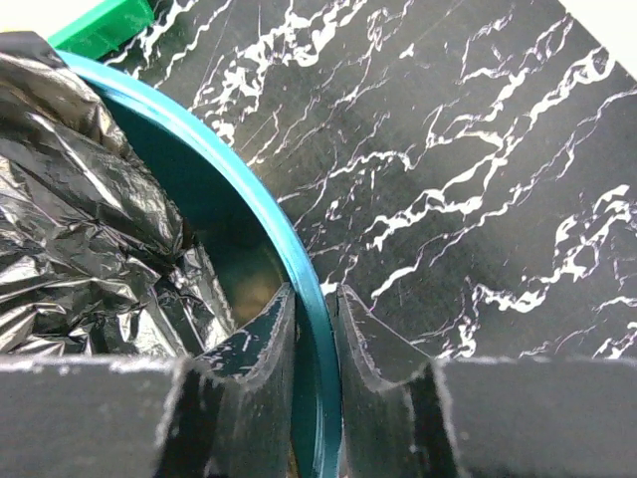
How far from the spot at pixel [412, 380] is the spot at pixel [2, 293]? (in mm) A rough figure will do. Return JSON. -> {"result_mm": 149}
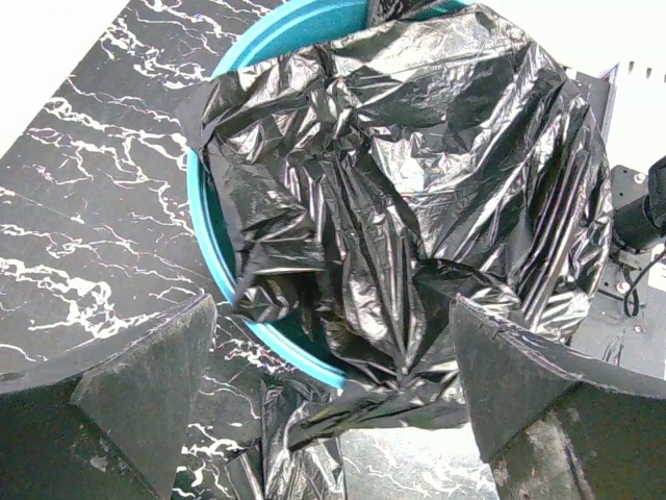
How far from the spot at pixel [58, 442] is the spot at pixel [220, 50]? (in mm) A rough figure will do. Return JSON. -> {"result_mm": 632}
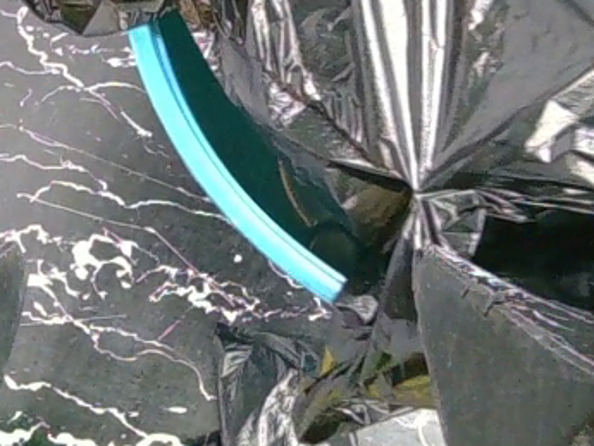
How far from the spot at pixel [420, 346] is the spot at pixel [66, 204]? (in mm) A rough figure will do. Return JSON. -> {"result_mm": 335}
